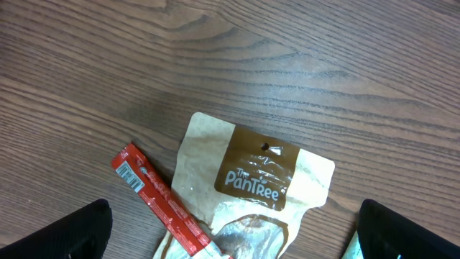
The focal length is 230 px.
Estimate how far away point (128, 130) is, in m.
0.233
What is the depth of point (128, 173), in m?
0.232
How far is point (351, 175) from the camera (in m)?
0.246
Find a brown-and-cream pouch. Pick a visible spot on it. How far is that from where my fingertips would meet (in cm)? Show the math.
Where the fingertips would meet: at (228, 213), depth ≈ 9.5 cm
Brown-and-cream pouch: at (249, 180), depth ≈ 22.0 cm
Forward = object depth - fingertip depth = 22.0 - 9.5 = 12.5 cm
Right of the fingertips ≈ 1.9 cm
Down from the fingertips ≈ 1.4 cm
Straight-line distance = sqrt(forward^2 + right^2 + down^2) = sqrt(12.5^2 + 1.9^2 + 1.4^2) = 12.7 cm
